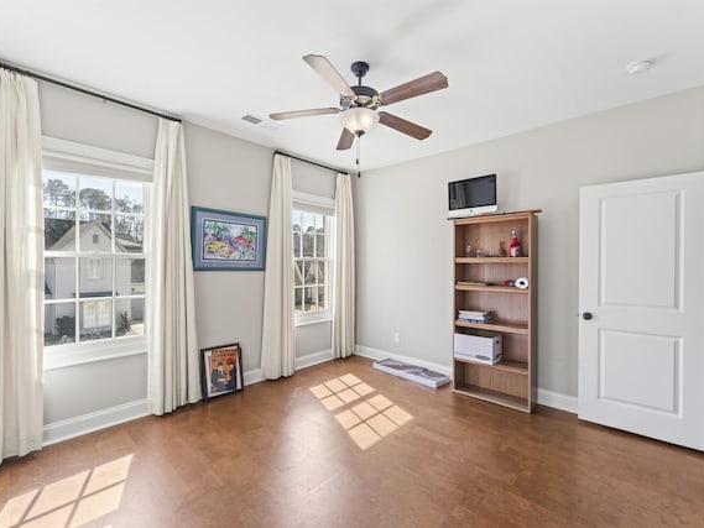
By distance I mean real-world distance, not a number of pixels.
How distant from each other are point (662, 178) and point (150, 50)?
3846 mm

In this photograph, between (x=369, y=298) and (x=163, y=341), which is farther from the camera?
(x=369, y=298)

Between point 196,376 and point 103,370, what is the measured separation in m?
0.75

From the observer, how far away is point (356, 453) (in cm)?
249

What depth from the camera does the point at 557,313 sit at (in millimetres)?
3325

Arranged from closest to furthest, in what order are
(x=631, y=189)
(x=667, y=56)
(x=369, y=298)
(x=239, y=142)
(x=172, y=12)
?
(x=172, y=12) → (x=667, y=56) → (x=631, y=189) → (x=239, y=142) → (x=369, y=298)

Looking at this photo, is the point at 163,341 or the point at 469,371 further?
the point at 469,371

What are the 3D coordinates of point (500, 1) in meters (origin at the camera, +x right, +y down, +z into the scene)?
(0.79, -1.40, 1.83)

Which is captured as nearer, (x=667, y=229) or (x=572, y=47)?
(x=572, y=47)

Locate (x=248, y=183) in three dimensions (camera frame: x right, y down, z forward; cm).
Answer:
(-117, -90, 382)

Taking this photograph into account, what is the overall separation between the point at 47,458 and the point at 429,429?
2821 millimetres

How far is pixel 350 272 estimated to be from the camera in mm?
4937

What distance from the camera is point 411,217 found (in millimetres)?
4505

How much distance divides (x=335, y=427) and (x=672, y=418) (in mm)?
2604

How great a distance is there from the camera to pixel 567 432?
283 centimetres

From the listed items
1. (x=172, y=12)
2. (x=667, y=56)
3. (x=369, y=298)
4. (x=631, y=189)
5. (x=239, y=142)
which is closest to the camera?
(x=172, y=12)

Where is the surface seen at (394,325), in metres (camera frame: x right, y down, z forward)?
(0.57, 0.85, 4.69)

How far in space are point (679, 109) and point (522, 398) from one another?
2826 millimetres

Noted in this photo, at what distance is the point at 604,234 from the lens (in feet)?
9.60

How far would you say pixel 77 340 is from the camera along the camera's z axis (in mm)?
2763

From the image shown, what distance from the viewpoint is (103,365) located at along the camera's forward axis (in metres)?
2.84

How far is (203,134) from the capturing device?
11.3 ft

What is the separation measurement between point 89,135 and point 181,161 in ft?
2.28
